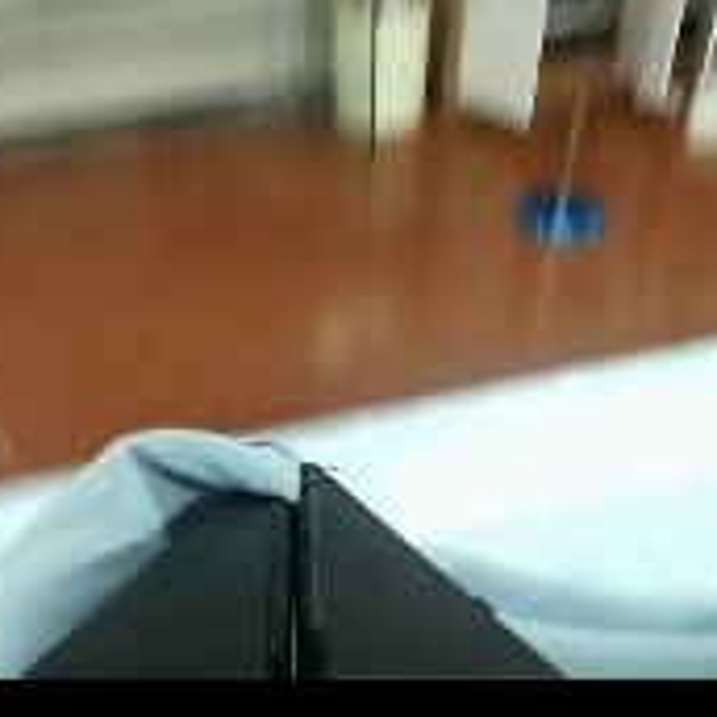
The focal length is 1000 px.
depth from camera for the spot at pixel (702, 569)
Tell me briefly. From the viewpoint of this photo, the spot at pixel (702, 569) is 85 centimeters away.
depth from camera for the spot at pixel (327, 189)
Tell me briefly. From the viewpoint of this photo, the spot at pixel (327, 189) is 128 centimeters away.
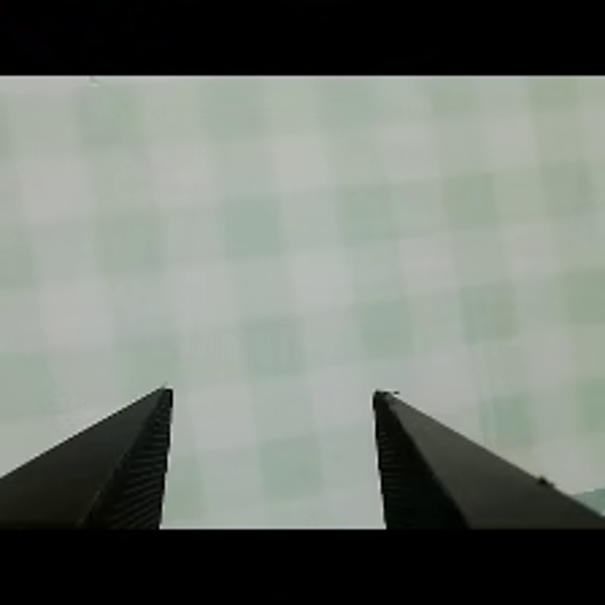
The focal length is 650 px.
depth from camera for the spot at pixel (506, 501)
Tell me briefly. From the viewpoint of this photo, the spot at pixel (506, 501) is 8 centimeters away.
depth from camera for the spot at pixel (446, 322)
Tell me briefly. From the viewpoint of this photo, the spot at pixel (446, 322) is 44 centimeters away.
